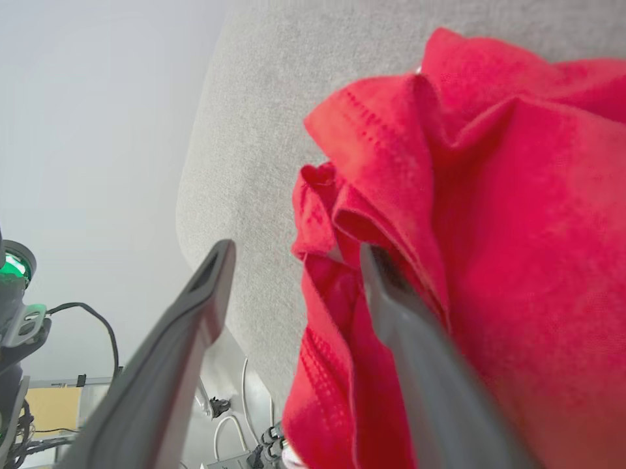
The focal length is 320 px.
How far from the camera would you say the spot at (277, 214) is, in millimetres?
The camera is 226 mm from the spot at (277, 214).
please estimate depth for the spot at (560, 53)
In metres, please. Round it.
0.11 m, roughly.
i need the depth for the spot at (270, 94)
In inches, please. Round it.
Around 10 in.
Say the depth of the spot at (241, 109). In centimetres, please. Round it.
Somewhere near 30 cm.
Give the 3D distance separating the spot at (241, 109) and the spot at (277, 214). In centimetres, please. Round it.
The distance is about 13 cm.
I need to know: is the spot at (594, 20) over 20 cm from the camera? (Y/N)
N.
